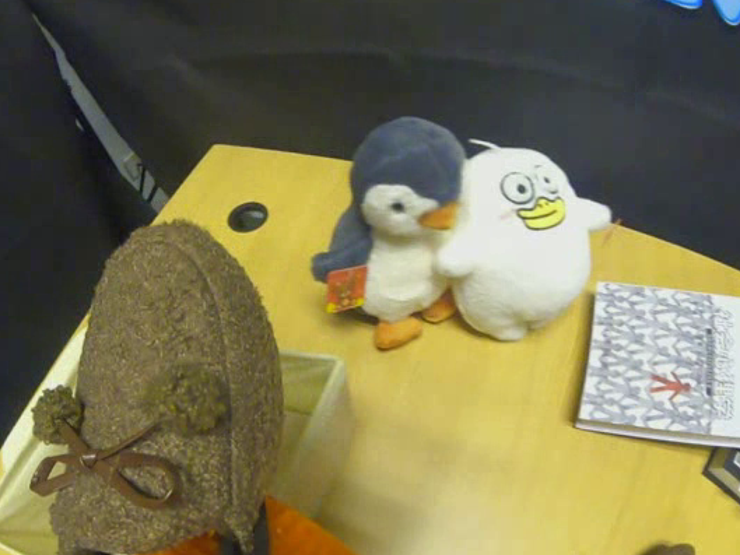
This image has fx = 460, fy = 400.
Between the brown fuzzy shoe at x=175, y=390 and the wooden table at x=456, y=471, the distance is three hundred fifty-four millimetres.
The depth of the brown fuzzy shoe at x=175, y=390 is one hundred nine millimetres.
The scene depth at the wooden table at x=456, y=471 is three hundred eighty-eight millimetres.
